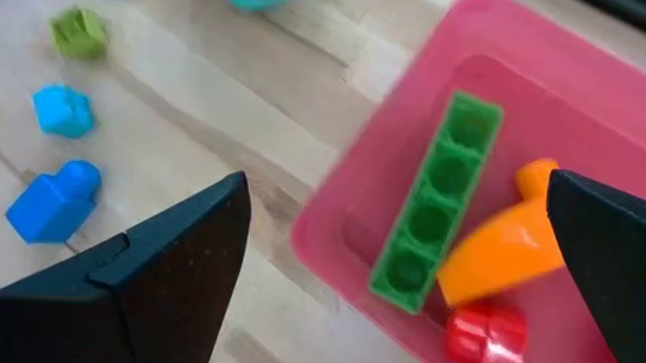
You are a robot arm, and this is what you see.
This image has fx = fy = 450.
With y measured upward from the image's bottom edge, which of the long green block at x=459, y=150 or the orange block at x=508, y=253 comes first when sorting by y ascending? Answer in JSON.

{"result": "the orange block"}

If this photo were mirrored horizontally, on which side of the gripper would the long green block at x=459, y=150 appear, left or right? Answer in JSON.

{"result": "left"}

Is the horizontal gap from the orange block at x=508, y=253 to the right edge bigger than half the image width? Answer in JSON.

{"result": "no"}

